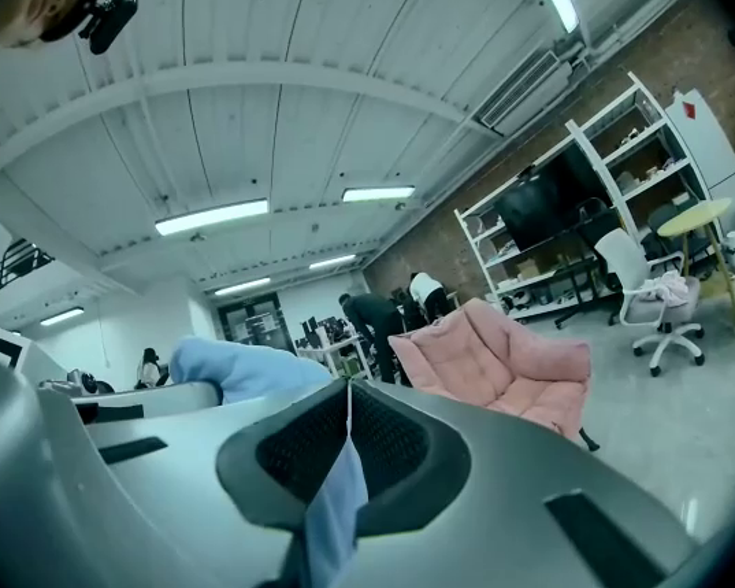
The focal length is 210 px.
camera depth of point x=218, y=211: 165cm
point x=362, y=176 range from camera: 272cm
point x=470, y=176 distance from point x=466, y=156: 36cm
